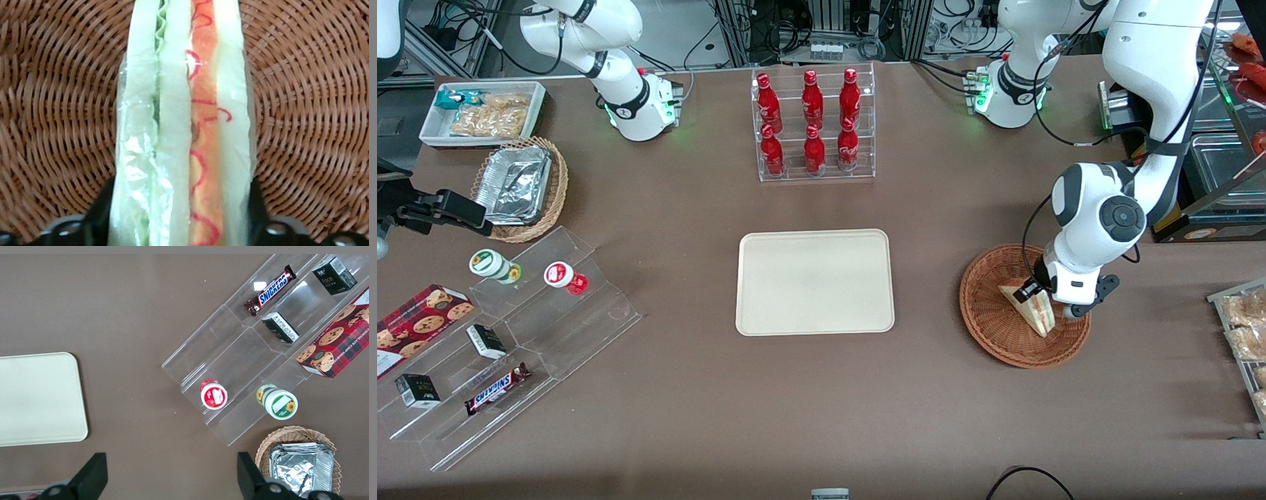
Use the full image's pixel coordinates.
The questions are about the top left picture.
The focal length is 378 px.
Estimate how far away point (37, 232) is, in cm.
22.0
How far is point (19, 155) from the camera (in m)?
0.224
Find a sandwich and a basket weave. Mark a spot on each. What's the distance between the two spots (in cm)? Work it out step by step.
Sandwich: pixel (183, 127), depth ≈ 13.9 cm
Basket weave: pixel (366, 59), depth ≈ 22.4 cm
Offset in the image plane ≈ 10.6 cm
Depth offset = 22.4 − 13.9 = 8.5 cm
Distance = √(offset in the image plane² + depth offset²) = √(10.6² + 8.5²) = 13.6 cm
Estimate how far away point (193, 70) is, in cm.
14.9
